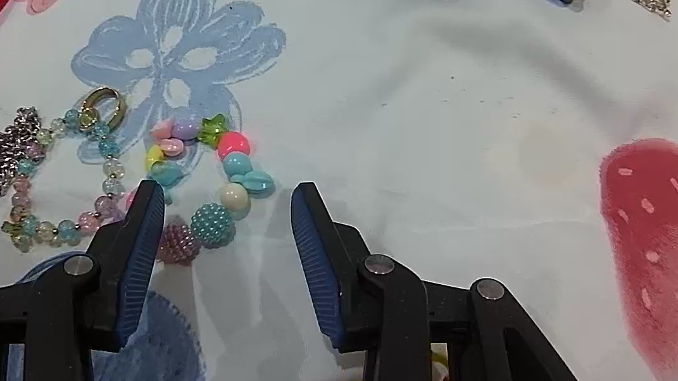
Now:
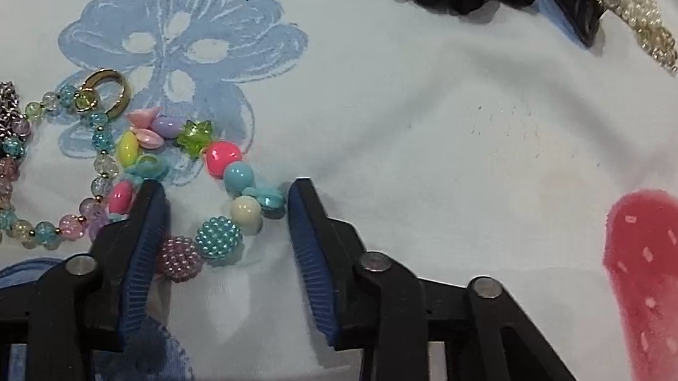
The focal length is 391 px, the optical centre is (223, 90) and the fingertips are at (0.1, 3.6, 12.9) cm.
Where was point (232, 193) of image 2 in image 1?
[224, 182]
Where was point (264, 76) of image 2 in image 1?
[249, 75]
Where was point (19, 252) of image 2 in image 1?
[48, 251]
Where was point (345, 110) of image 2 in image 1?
[324, 97]
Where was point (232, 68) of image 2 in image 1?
[221, 72]
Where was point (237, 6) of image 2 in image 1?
[222, 15]
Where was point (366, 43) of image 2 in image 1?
[340, 33]
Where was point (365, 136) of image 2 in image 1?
[343, 118]
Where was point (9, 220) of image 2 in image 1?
[33, 225]
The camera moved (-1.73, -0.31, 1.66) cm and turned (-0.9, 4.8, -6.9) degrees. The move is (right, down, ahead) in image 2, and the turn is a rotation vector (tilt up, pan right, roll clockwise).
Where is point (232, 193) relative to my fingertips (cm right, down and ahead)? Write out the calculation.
In image 1: (224, 182)
Lens distortion: small
With the camera's turn undone = (224, 182) rotated by (0.9, -4.8, 6.9) degrees = (181, 173)
Disparity in x = 181 - 232 = -51 px
Pixels from centre = 181 - 223 = -42 px
Depth = (focal length × move right - pixels from centre × move ahead) / disparity = (391 × (-1.73) - (-42) × 1.66) / (-51) = (-676.43 - (-69.72)) / (-51) = -606.71 / (-51) = 11.9 cm
Right of the camera = (x - centre x) × depth / focal length = (232 - 223) × 11.9 / 391 = 0.3 cm
Down from the camera = (y - centre y) × depth / focal length = (193 - 90) × 11.9 / 391 = 3.1 cm
From the fingertips = (right, down, depth) - fingertips = (0.3, 3.1, 11.9) - (0.1, 3.6, 12.9) = (0.2, -0.5, -1.0) cm
If I closed now, would that point be between the fingertips? yes
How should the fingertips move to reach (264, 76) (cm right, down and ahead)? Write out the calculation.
In image 1: (249, 75)
Lens distortion: small
With the camera's turn undone = (249, 75) rotated by (0.9, -4.8, 6.9) degrees = (218, 70)
Disparity in x = 218 - 264 = -46 px
Pixels from centre = 218 - 223 = -5 px
Depth = (focal length × move right - pixels from centre × move ahead) / disparity = (391 × (-1.73) - (-5) × 1.66) / (-46) = (-676.43 - (-8.3)) / (-46) = -668.13 / (-46) = 14.5 cm
Right of the camera = (x - centre x) × depth / focal length = (264 - 223) × 14.5 / 391 = 1.5 cm
Down from the camera = (y - centre y) × depth / focal length = (76 - 90) × 14.5 / 391 = -0.5 cm
From the fingertips = (right, down, depth) - fingertips = (1.5, -0.5, 14.5) - (0.1, 3.6, 12.9) = (1.4, -4.1, 1.6) cm
If I closed now, would that point be between the fingertips? no
